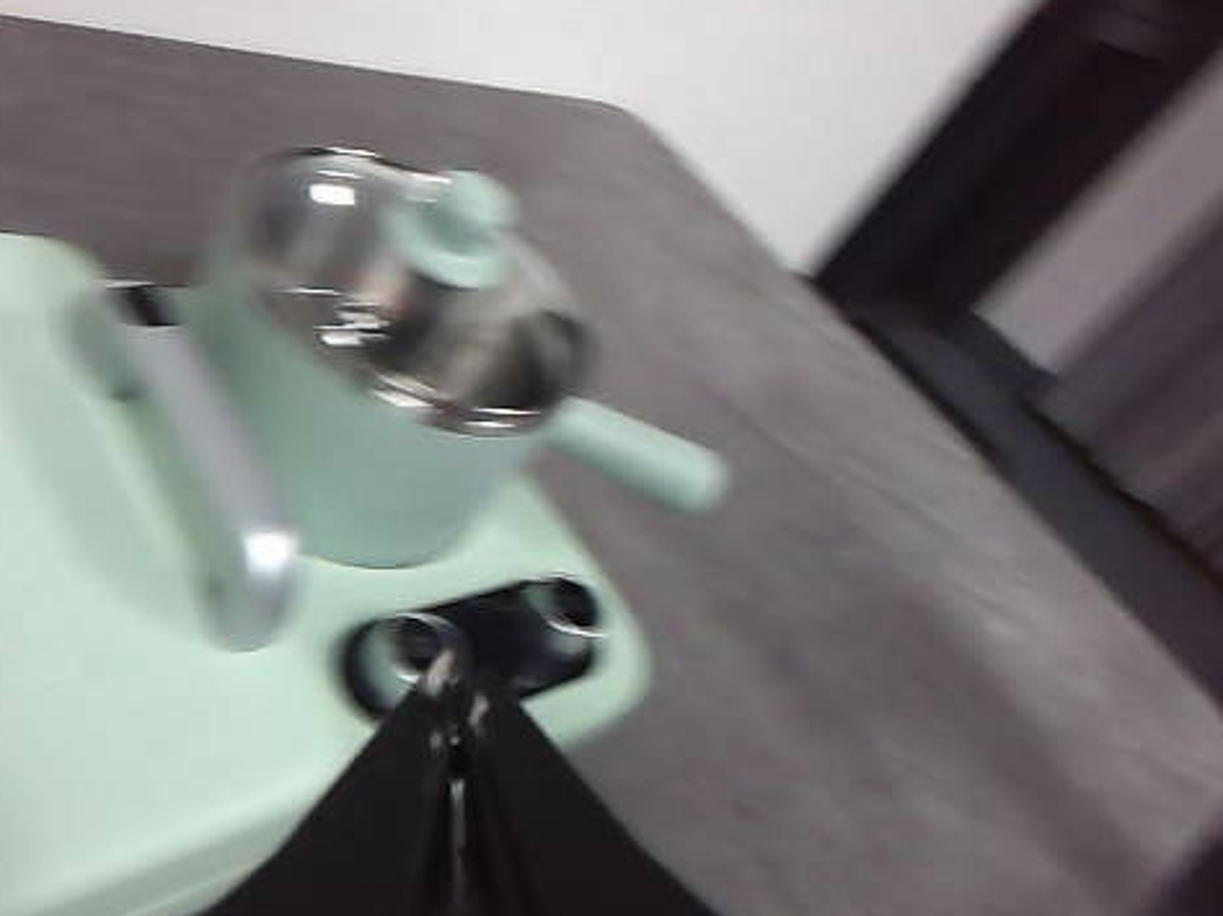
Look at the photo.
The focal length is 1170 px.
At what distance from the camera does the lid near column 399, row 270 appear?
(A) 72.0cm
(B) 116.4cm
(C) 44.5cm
(C)
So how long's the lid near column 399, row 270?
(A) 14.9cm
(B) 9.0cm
(A)
